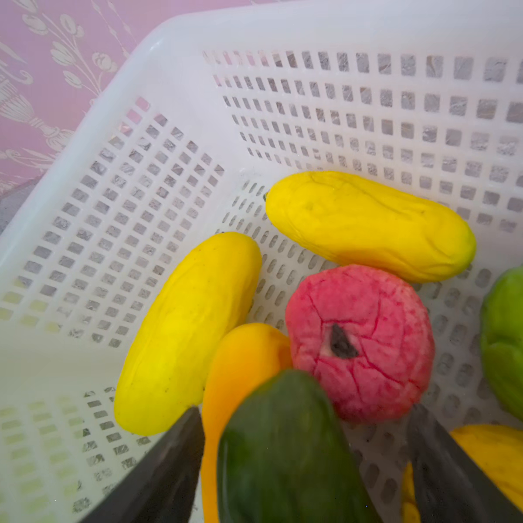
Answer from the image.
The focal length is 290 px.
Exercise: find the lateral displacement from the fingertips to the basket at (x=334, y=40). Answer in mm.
15 mm right
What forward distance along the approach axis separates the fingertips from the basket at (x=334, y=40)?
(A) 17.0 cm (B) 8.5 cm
(B) 8.5 cm
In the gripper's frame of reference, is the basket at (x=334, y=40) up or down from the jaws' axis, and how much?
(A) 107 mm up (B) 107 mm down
(A) 107 mm up
